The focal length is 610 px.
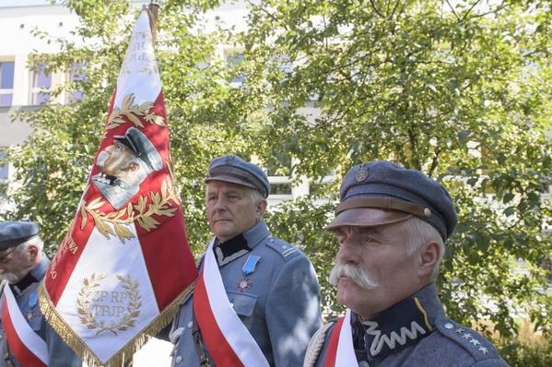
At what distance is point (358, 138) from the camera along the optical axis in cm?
454

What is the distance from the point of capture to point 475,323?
16.6 ft

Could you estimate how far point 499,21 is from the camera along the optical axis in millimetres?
5703

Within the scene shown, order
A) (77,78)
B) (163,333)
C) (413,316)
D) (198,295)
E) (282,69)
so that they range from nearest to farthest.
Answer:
(413,316)
(198,295)
(163,333)
(282,69)
(77,78)

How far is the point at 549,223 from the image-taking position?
167 inches

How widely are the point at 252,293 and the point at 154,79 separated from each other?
1740mm

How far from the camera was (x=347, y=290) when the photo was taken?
5.47 feet

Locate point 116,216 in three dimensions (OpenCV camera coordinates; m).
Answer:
(-0.89, 0.18, 3.39)

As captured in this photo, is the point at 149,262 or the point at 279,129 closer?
the point at 149,262

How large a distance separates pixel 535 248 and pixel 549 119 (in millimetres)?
2129

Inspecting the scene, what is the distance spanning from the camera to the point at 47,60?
8.07 metres

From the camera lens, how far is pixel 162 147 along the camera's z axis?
3.63 meters

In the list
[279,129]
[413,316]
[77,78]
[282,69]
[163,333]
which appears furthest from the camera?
[77,78]

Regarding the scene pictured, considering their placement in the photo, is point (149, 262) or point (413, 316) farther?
point (149, 262)

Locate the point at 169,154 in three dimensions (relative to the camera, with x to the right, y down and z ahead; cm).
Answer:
(-65, -18, 368)

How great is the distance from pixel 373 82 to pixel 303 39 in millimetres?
684

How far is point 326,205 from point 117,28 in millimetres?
3775

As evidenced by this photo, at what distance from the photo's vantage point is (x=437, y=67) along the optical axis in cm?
486

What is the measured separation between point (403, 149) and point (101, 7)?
3.93m

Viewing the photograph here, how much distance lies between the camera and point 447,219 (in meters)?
1.75

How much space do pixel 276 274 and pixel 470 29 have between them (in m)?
3.17

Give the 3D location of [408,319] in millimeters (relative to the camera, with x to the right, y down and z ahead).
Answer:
(359, 368, 1634)

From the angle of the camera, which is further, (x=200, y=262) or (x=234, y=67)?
(x=234, y=67)
